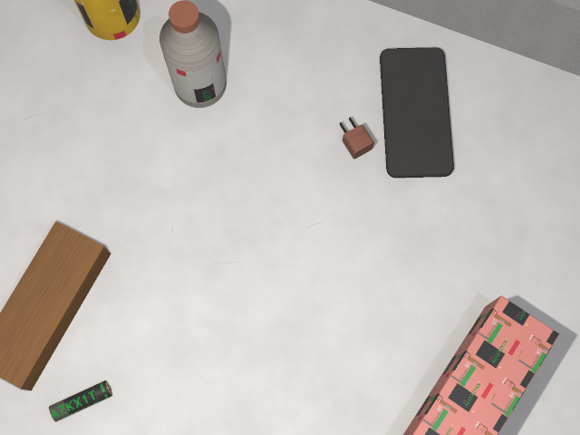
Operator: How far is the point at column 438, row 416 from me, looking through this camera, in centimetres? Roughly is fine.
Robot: 84 centimetres.
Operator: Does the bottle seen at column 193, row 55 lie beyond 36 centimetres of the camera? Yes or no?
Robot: Yes.
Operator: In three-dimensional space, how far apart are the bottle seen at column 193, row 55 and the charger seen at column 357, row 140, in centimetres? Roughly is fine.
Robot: 21 centimetres.
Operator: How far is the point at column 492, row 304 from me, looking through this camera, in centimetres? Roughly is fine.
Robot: 90 centimetres.
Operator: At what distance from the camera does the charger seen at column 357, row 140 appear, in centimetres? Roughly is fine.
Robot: 96 centimetres.
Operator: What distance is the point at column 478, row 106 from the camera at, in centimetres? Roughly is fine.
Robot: 100 centimetres.
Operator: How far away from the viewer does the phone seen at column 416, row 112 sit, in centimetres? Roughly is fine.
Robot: 99 centimetres.
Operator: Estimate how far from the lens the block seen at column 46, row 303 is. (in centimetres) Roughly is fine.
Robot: 90 centimetres.
